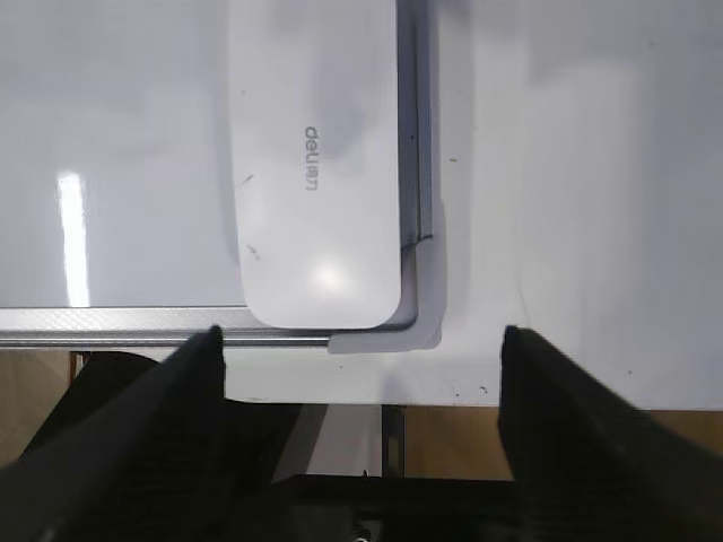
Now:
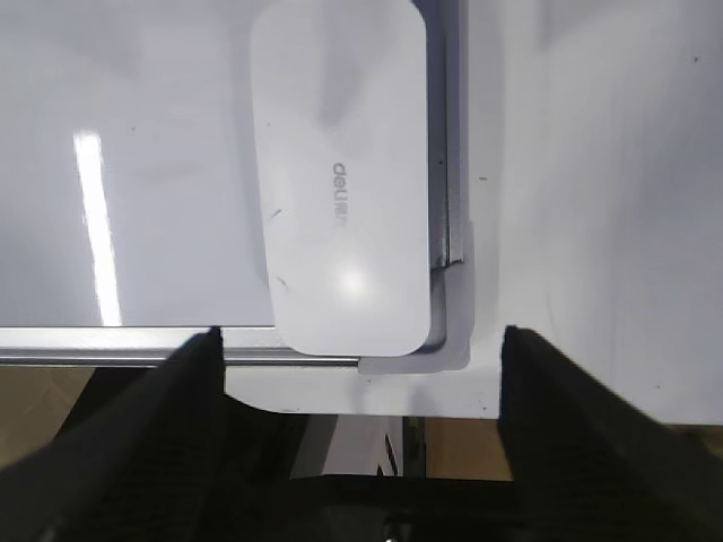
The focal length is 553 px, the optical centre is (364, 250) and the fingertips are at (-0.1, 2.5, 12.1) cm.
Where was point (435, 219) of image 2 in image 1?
[406, 194]
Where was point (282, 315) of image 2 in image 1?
[252, 285]
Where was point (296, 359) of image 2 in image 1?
[265, 339]
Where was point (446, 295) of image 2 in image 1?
[417, 270]
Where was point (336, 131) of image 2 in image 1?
[309, 99]
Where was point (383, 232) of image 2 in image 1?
[354, 196]
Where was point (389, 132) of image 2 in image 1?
[361, 96]
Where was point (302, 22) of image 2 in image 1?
out of view
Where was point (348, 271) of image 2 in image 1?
[318, 240]
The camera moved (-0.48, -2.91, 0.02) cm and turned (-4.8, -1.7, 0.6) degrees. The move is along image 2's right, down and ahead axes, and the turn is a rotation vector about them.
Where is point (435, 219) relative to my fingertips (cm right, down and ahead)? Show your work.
Match in image 1: (406, 194)
Lens distortion: small
With the camera's turn undone = (406, 194) rotated by (4.8, 1.7, -0.6) degrees = (422, 146)
Shift in y = 146 - 219 = -73 px
Pixels from centre = 146 - 250 = -104 px
Depth = (focal length · move down - pixels from centre · move ahead) / shift = (553 · (-2.91) - (-104) · 0.02) / (-73) = (-1609.23 - (-2.08)) / (-73) = -1607.15 / (-73) = 22.0 cm
Right of the camera = (x - centre x) · depth / focal length = (435 - 364) · 22.0 / 553 = 2.8 cm
Down from the camera = (y - centre y) · depth / focal length = (219 - 250) · 22.0 / 553 = -1.2 cm
From the fingertips = (right, down, depth) - fingertips = (2.8, -1.2, 22.0) - (-0.1, 2.5, 12.1) = (2.9, -3.7, 9.9) cm
Would the fingertips close on that exact spot? no
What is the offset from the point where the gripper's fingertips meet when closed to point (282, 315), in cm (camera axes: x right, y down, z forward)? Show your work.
Match in image 1: (252, 285)
Lens distortion: small
With the camera's turn undone = (252, 285) rotated by (4.8, 1.7, -0.6) degrees = (269, 240)
Shift in y = 240 - 315 = -75 px
Pixels from centre = 240 - 250 = -10 px
Depth = (focal length · move down - pixels from centre · move ahead) / shift = (553 · (-2.91) - (-10) · 0.02) / (-75) = (-1609.23 - (-0.2)) / (-75) = -1609.03 / (-75) = 21.5 cm
Right of the camera = (x - centre x) · depth / focal length = (282 - 364) · 21.5 / 553 = -3.2 cm
Down from the camera = (y - centre y) · depth / focal length = (315 - 250) · 21.5 / 553 = 2.5 cm
From the fingertips = (right, down, depth) - fingertips = (-3.2, 2.5, 21.5) - (-0.1, 2.5, 12.1) = (-3.1, 0.0, 9.4) cm
Would the fingertips close on that exact spot? no
